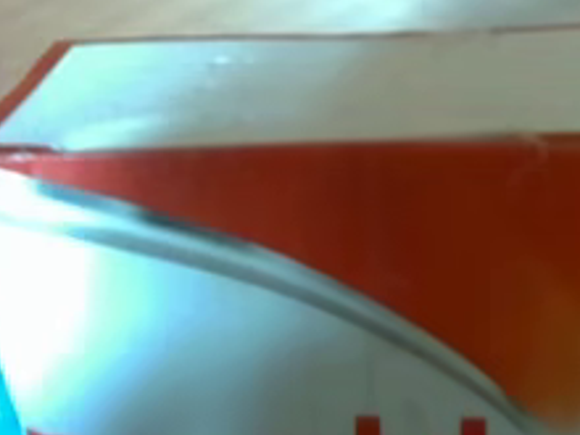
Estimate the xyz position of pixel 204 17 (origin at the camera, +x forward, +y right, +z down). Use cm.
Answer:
(25.7, -2.5, -6.0)

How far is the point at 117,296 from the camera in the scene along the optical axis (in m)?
0.064

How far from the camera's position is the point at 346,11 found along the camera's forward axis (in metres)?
0.246

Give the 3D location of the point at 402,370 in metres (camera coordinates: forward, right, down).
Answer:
(0.063, 0.008, 0.011)

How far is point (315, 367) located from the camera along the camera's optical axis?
0.210 ft

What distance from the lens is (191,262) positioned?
0.062 metres

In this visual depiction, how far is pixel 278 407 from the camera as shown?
6.6 centimetres

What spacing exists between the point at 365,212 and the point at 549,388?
0.019 meters

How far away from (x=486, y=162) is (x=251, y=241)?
0.017 m

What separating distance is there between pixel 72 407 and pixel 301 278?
0.068 feet

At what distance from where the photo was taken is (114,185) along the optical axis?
0.061 metres

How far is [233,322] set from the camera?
6.4 cm

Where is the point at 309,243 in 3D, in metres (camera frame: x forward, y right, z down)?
(0.060, 0.002, 0.002)

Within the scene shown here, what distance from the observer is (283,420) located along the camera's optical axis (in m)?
0.066

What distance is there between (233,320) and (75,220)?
0.043 feet

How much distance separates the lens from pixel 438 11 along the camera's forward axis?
240 millimetres
